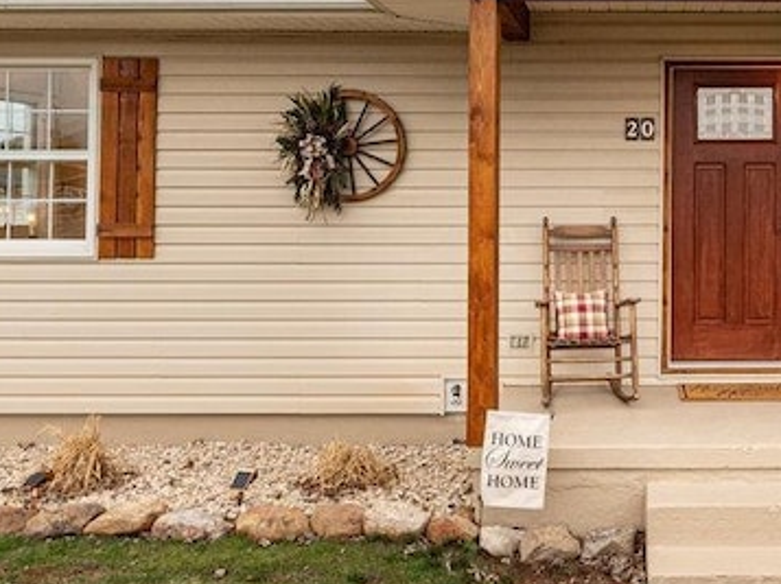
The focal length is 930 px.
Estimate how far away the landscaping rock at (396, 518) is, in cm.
443.0
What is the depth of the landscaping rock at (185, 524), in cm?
444.5
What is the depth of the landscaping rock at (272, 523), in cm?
441.0
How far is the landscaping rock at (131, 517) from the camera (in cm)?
447.7
